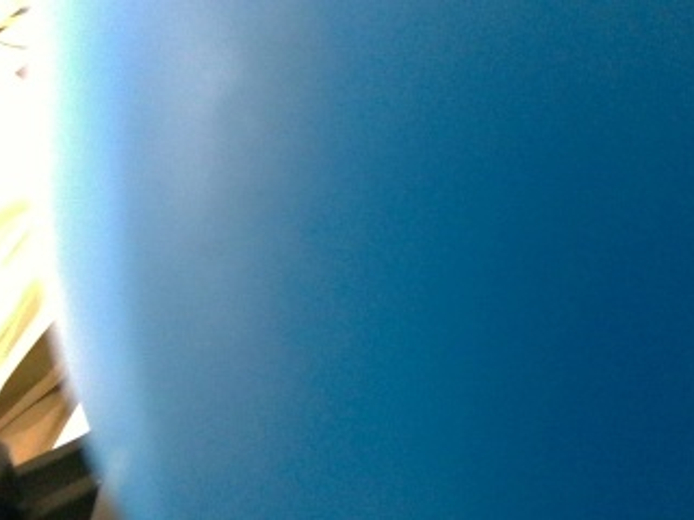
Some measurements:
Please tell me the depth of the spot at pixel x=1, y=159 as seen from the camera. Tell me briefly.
The depth of the spot at pixel x=1, y=159 is 0.292 meters.

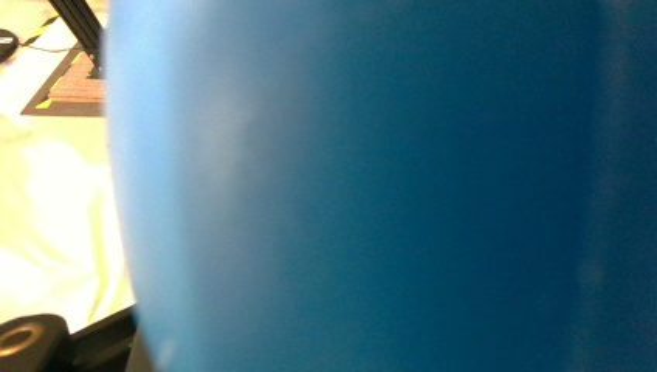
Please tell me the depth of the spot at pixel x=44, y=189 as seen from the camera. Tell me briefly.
The depth of the spot at pixel x=44, y=189 is 0.323 meters.

